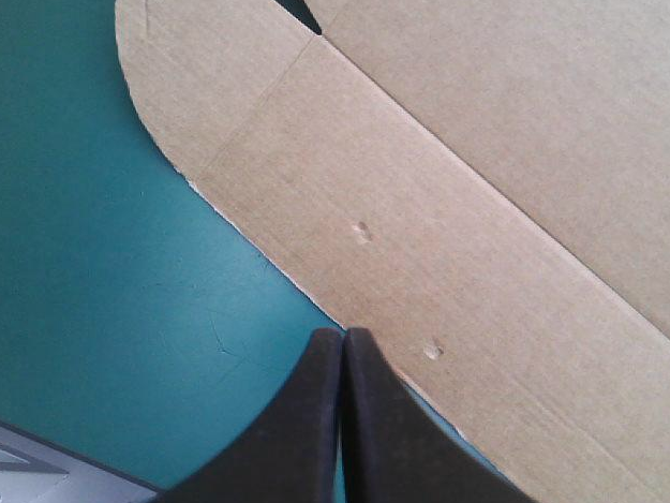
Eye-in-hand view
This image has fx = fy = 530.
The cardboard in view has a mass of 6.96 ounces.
How far does the board at x=444, y=209 sit from the spot at pixel x=206, y=452?
Approximately 6.4 in

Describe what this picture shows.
A flat piece of brown cardboard with a crease and a rounded flap lies on a dark teal surface, with dark gripper fingers at the bottom edge.

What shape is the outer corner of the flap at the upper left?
Rounded, like a curve.

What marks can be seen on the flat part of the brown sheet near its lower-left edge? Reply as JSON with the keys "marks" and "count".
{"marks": "small dents", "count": 2}

distance the spot at pixel x=79, y=60 and the spot at pixel x=262, y=336
Approximately 6.5 in

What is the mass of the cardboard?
The cardboard has a mass of 6.96 ounces.

